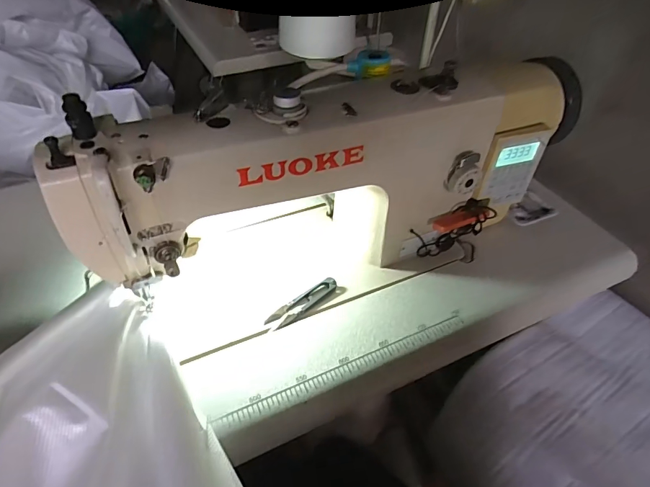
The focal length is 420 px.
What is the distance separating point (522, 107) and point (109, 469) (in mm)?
555

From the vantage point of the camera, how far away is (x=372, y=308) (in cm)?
51.1

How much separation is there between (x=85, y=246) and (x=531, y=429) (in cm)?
61.6

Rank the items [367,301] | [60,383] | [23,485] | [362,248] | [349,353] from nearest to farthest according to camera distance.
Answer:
[23,485]
[60,383]
[349,353]
[367,301]
[362,248]

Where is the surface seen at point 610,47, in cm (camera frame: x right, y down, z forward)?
(58.4, -40.1, 86.3)

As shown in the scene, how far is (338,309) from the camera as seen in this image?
510 millimetres

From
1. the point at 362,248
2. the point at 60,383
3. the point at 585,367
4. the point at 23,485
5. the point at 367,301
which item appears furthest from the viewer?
the point at 585,367

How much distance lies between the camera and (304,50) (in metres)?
0.85

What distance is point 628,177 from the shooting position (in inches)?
43.43

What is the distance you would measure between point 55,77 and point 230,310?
87.4 cm

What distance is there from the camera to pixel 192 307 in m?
0.51

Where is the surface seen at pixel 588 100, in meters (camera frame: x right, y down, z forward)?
(0.580, -0.315, 0.927)

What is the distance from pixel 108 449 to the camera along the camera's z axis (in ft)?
1.15

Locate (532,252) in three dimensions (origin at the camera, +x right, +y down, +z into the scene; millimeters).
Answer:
(287, 12, 583)

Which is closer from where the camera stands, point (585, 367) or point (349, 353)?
point (349, 353)

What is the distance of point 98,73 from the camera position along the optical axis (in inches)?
43.91

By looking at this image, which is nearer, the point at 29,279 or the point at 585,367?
the point at 29,279

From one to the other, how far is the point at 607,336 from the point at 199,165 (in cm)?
72.6

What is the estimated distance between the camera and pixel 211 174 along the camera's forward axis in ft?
1.22

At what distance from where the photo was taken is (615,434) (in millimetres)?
625

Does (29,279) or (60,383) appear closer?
(60,383)

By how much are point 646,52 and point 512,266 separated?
0.55 meters

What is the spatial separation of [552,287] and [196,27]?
124.6 centimetres
